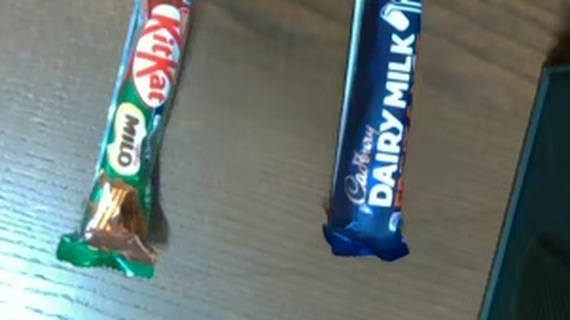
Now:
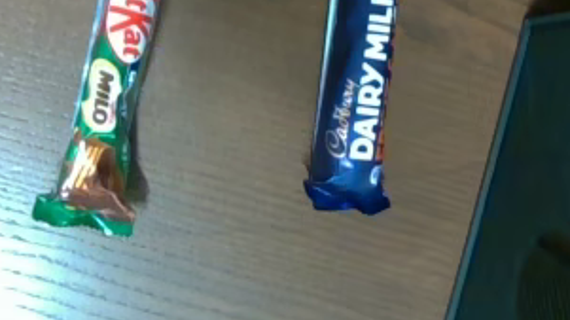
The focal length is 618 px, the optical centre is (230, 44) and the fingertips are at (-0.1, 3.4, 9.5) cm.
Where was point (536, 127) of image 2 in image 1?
[556, 177]
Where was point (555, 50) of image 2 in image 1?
out of view
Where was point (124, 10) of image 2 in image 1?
[150, 56]
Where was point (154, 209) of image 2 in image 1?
[175, 251]
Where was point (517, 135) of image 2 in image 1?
[536, 184]
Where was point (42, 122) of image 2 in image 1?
[67, 162]
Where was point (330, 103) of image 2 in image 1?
[349, 149]
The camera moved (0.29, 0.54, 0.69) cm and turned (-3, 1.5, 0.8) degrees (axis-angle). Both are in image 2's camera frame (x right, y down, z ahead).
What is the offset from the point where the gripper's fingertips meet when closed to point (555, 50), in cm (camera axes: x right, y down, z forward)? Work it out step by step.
Same point in image 1: out of view, so can't triangulate
Depth: about 26.7 cm
Right of the camera: about 14.2 cm
Down from the camera: about 0.2 cm
From the fingertips = (right, down, depth) - fingertips = (14.2, 0.2, 26.7) - (-0.1, 3.4, 9.5) = (14.3, -3.2, 17.2) cm
Between the fingers? no
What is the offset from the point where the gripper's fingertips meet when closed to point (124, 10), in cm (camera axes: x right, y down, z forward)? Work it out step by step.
Same point in image 1: (150, 56)
Lens distortion: small
Without the rotation = (150, 56) rotated by (3, -1.5, -0.8) degrees = (133, 25)
Shift in y = 25 - 10 = 15 px
Pixels from centre = 25 - 44 = -19 px
Depth = (focal length * move down - pixels from centre * move ahead) / shift = (618 * 0.54 - (-19) * 0.69) / 15 = (333.72 - (-13.11)) / 15 = 346.83 / 15 = 23.1 cm
Right of the camera = (x - centre x) * depth / focal length = (124 - 230) * 23.1 / 618 = -4.0 cm
Down from the camera = (y - centre y) * depth / focal length = (10 - 44) * 23.1 / 618 = -1.3 cm
From the fingertips = (right, down, depth) - fingertips = (-4.0, -1.3, 23.1) - (-0.1, 3.4, 9.5) = (-3.9, -4.7, 13.6) cm
Between the fingers? no
